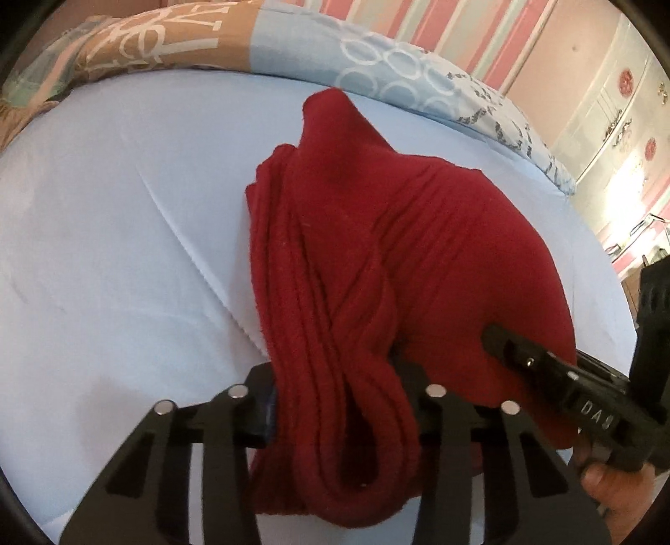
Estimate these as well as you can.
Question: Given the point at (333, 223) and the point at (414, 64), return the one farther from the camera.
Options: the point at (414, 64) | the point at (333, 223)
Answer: the point at (414, 64)

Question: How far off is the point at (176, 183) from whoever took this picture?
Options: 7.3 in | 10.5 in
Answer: 7.3 in

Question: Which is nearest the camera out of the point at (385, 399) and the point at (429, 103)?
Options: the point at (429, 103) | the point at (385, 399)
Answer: the point at (385, 399)

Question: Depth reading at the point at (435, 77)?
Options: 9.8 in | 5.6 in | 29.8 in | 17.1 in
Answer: 17.1 in

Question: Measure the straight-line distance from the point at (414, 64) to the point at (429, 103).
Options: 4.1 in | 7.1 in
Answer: 4.1 in

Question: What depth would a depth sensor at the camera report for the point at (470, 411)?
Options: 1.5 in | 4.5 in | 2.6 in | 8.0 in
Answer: 2.6 in

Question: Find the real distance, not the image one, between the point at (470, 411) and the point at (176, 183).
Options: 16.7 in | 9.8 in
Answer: 9.8 in

